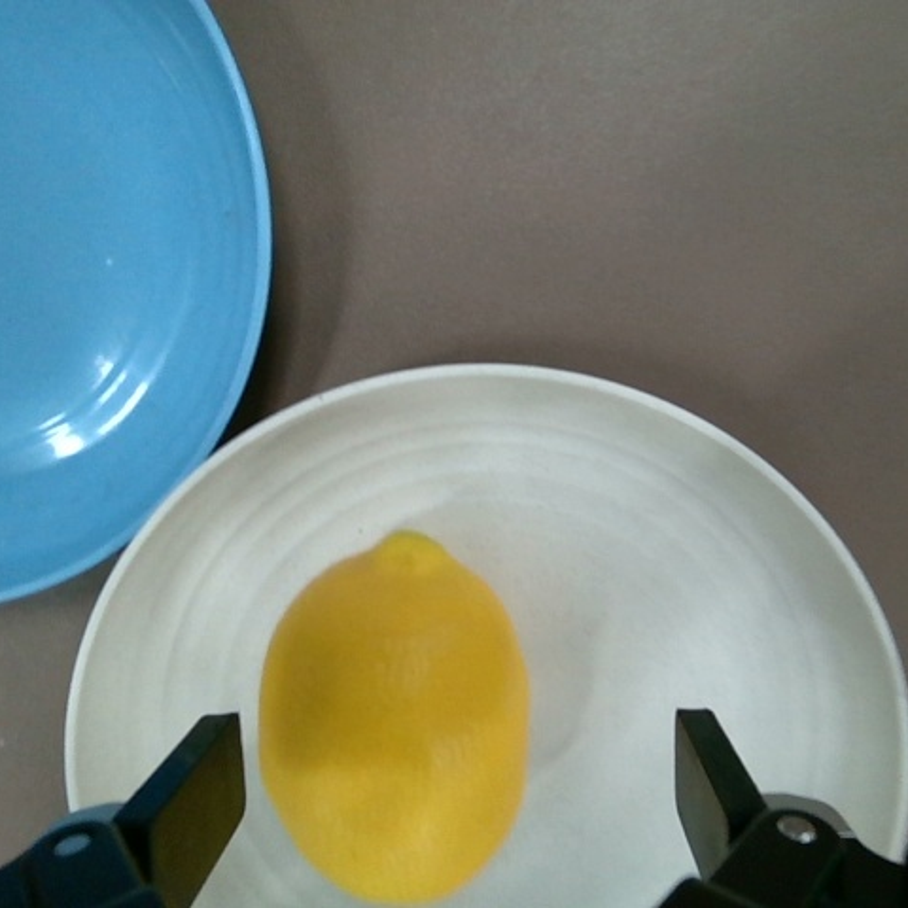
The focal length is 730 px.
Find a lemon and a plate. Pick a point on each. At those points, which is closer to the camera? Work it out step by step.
Lemon: at (396, 680), depth ≈ 16.8 cm
Plate: at (664, 576), depth ≈ 19.7 cm
Comparison: 16.8 < 19.7
Answer: lemon
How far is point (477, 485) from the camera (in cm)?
20.1
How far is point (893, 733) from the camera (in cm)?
19.1
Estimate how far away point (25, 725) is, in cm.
23.5
